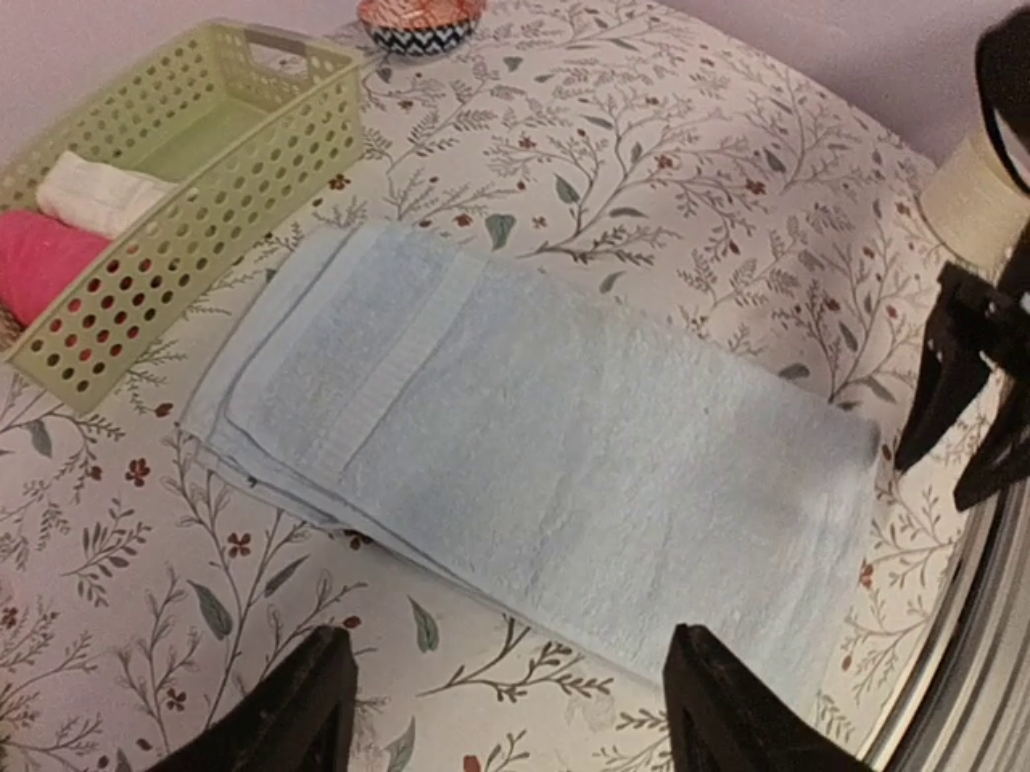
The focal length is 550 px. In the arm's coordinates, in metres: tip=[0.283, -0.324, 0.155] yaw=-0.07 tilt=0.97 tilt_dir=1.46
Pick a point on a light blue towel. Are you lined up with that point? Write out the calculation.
Light blue towel: at (617, 481)
Where the gripper would land, going straight down: (491, 663)
Error right in the image ~ 0.060 m
Error up in the image ~ 0.087 m
Image right, in the arm's axes = (cos(yaw), sin(yaw)) = (cos(-0.07), sin(-0.07)) = (0.998, -0.070)
Image up, in the arm's axes = (-sin(yaw), cos(yaw)) = (0.070, 0.998)
Move = error right * image right + error up * image up = 0.060 * (0.998, -0.070) + 0.087 * (0.070, 0.998) = (0.066, 0.083) m
Target = tip + move = (0.283, -0.324) + (0.066, 0.083) = (0.349, -0.241) m
Length of the move = sqrt(0.066**2 + 0.083**2) = 0.106 m
Lined up (within 0.02 m)? 0.106 >= 0.02, so no
